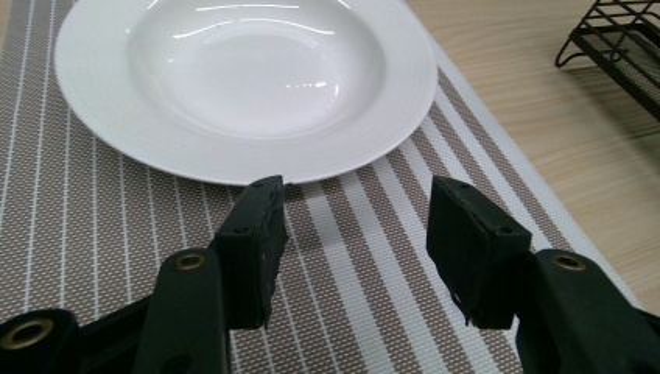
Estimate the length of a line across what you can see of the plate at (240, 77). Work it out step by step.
Actual size ≈ 18.6 cm
Opposite edges: (63, 92), (435, 92)
Size in the image = 435 - 63 = 372 px
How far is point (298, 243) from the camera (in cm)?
16.8
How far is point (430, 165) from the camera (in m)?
0.207
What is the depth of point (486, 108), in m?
0.243
